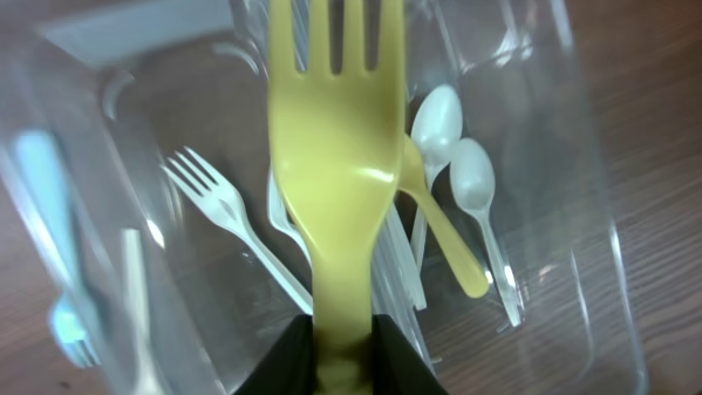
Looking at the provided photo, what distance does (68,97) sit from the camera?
0.238 metres

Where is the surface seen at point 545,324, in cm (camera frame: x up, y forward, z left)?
(-11.1, 33.5, -17.1)

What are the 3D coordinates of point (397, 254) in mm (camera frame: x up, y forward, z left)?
(-44, 294, -36)

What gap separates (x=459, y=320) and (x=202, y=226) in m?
0.216

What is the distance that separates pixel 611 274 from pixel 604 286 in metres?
0.013

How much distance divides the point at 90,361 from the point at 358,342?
0.255 m

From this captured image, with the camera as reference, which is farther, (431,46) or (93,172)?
(431,46)

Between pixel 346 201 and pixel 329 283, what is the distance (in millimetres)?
20

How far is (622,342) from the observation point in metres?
0.356

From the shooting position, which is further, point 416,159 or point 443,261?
point 443,261

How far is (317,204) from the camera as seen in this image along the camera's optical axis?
0.304 ft

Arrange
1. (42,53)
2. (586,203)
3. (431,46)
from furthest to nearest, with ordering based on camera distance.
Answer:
(586,203) → (431,46) → (42,53)

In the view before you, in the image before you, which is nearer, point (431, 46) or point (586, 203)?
point (431, 46)

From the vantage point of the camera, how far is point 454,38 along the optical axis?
294mm

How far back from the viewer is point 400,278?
0.298 meters

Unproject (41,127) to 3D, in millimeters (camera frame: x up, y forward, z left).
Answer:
(44, 235, 196)

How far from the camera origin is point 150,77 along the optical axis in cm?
24.7

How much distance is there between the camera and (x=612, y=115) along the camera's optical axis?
33.3cm

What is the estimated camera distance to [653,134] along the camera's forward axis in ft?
1.131

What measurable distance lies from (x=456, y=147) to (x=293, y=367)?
243 mm

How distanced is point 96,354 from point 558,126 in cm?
39.1

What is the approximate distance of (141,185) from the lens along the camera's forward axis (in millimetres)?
251

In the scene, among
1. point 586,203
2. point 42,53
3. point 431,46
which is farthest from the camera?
point 586,203
